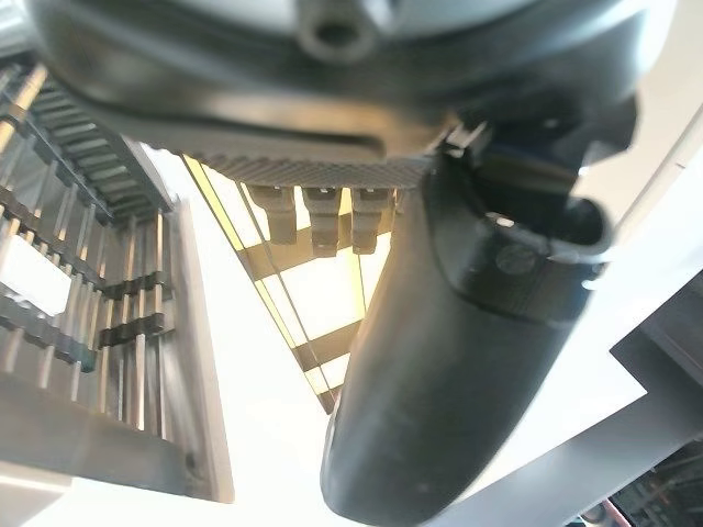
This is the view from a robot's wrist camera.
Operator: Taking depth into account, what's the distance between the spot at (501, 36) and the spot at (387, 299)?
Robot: about 44 mm
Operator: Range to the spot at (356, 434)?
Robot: about 81 mm
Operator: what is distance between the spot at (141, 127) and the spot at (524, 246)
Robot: about 60 mm
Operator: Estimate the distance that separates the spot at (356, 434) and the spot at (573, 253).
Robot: about 62 mm
